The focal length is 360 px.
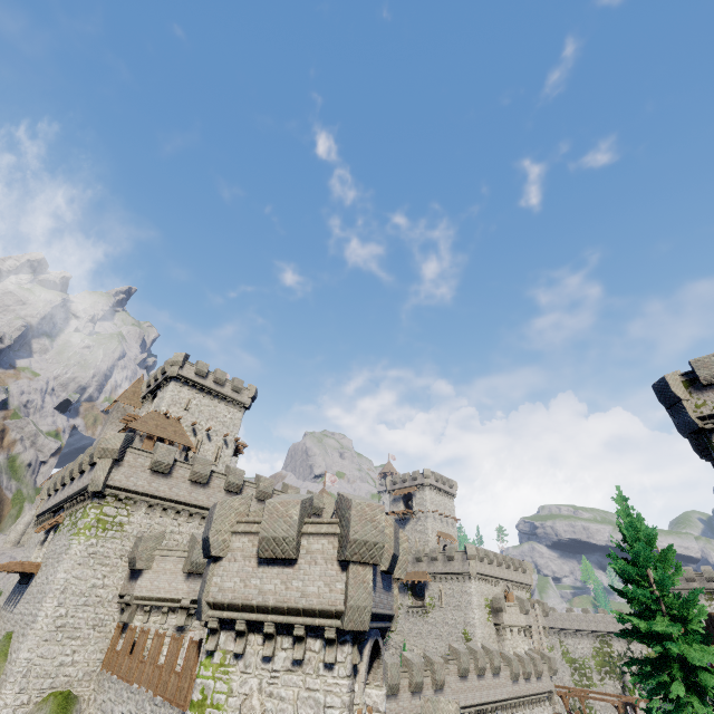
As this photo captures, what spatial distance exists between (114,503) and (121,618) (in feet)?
22.3

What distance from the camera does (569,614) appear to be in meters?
69.6

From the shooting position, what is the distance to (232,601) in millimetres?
11625

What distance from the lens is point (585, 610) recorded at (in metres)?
71.5

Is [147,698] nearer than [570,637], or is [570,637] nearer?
[147,698]

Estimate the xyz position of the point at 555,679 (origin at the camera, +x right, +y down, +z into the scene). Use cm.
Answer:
(3727, 6078, 6719)

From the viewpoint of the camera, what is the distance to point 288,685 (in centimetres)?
1047

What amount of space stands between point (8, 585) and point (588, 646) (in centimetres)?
8787

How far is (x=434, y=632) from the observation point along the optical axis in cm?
5266

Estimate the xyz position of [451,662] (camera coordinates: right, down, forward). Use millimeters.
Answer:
(8367, 27083, 31688)

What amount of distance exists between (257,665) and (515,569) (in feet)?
210

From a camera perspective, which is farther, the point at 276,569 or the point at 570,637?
the point at 570,637

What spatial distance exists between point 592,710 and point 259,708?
279 ft

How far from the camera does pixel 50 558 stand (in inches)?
949

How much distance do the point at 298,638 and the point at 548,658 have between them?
49360mm

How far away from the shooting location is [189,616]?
21.1 metres

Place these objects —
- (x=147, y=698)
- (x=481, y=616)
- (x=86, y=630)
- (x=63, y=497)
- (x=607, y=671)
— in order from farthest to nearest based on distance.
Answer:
1. (x=607, y=671)
2. (x=481, y=616)
3. (x=63, y=497)
4. (x=86, y=630)
5. (x=147, y=698)

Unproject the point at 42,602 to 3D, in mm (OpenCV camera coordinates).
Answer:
(-17882, 14007, 20328)

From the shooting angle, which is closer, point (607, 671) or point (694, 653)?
point (694, 653)

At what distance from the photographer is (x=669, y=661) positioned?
1805 cm

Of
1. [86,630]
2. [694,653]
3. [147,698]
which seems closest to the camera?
[147,698]

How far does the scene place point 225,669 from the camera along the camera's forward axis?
11070 millimetres

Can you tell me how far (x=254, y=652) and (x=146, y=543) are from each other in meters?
15.0
